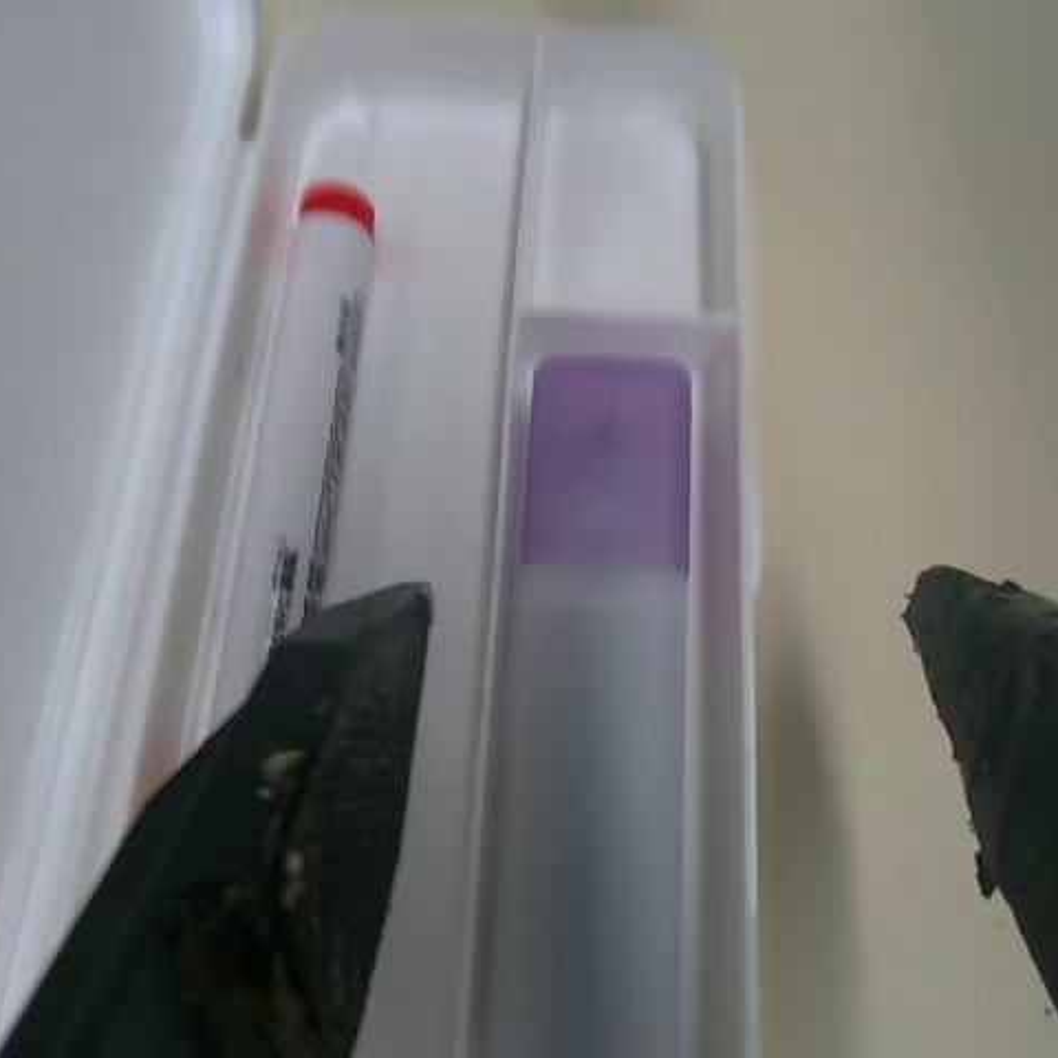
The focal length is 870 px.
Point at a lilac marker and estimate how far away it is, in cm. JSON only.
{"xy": [587, 926], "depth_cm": 12.8}
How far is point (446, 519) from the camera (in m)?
0.147
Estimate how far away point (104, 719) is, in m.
0.127
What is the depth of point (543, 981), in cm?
12.5
